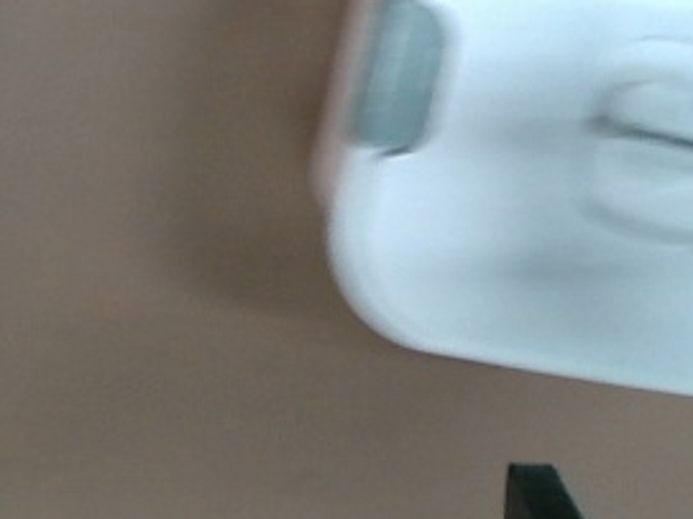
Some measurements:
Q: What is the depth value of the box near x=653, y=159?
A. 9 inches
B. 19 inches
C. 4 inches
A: B. 19 inches
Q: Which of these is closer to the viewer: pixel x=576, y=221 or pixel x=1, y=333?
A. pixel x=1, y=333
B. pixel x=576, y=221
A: B. pixel x=576, y=221
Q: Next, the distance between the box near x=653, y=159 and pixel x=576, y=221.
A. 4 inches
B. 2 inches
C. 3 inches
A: B. 2 inches
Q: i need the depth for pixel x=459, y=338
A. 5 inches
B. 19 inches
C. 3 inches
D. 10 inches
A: B. 19 inches
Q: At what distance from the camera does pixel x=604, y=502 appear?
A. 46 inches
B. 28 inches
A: B. 28 inches
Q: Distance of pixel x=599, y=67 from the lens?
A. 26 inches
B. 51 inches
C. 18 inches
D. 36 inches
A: C. 18 inches
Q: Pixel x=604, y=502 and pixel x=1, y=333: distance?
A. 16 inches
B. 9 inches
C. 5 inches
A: A. 16 inches
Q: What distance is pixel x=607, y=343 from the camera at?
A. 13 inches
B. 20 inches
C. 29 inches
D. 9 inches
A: B. 20 inches
